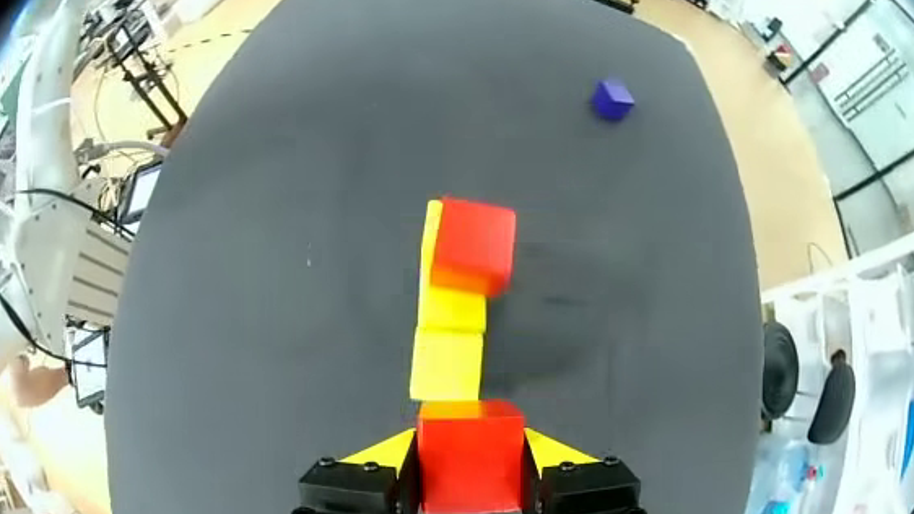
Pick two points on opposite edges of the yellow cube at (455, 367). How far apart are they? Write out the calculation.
True size: about 3.0 cm
Endpoints: (412, 363), (480, 370)
Size in pixels = sqrt((480 - 412)^2 + (370 - 363)^2) = 68 px
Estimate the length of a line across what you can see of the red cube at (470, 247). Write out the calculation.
True size: about 2.9 cm
Endpoints: (437, 241), (512, 255)
Size in pixels = sqrt((512 - 437)^2 + (255 - 241)^2) = 76 px
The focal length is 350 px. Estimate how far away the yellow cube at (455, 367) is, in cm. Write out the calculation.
Depth = focal length * true size / size in pixels = 350 * 3.0 / 68 = 15.4 cm
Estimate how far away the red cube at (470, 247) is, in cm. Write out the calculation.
Depth = focal length * true size / size in pixels = 350 * 2.9 / 76 = 13.4 cm
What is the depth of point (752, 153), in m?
1.487
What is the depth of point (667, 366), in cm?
26.3
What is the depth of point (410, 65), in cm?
28.6
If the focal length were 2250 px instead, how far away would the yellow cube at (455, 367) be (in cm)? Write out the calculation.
Depth = focal length * true size / size in pixels = 2250 * 3.0 / 68 = 99.3 cm
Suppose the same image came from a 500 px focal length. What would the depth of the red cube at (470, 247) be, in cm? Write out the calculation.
Depth = focal length * true size / size in pixels = 500 * 2.9 / 76 = 19.1 cm
